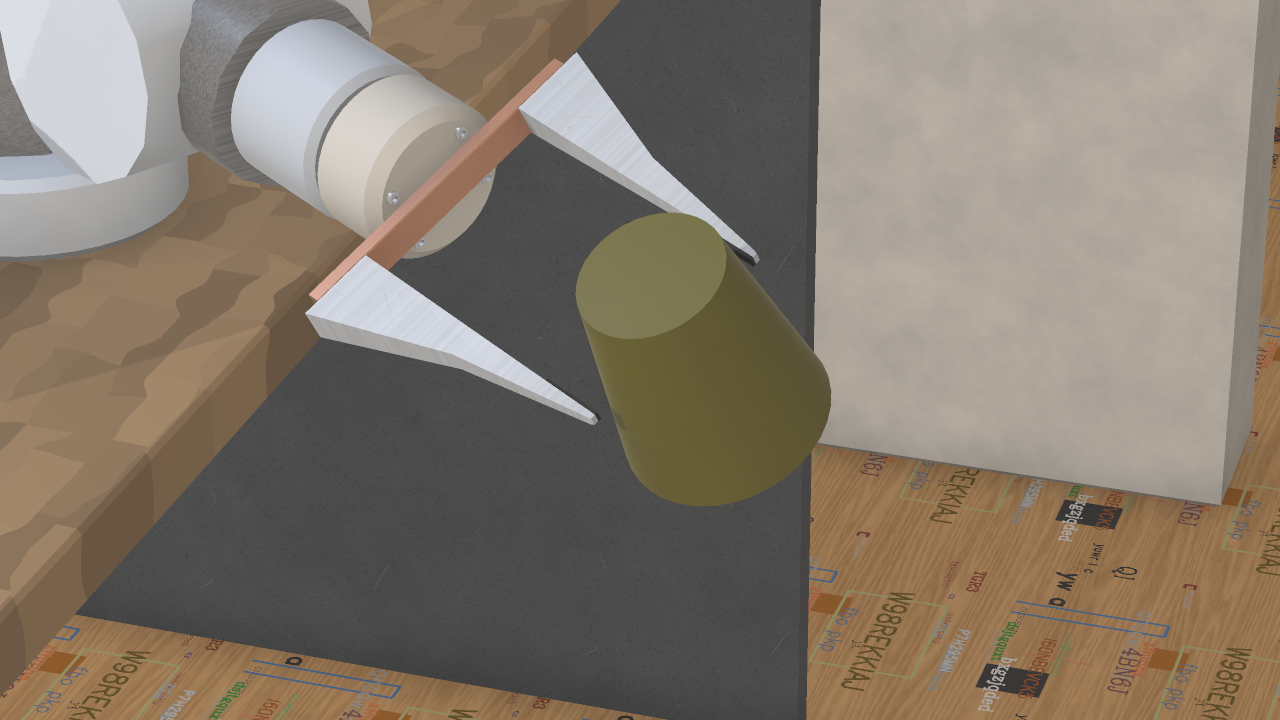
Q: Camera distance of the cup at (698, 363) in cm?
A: 124 cm
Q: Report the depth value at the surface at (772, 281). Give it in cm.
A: 222 cm
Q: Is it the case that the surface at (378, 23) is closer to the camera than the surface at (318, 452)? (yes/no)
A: yes
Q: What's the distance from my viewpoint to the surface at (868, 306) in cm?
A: 263 cm
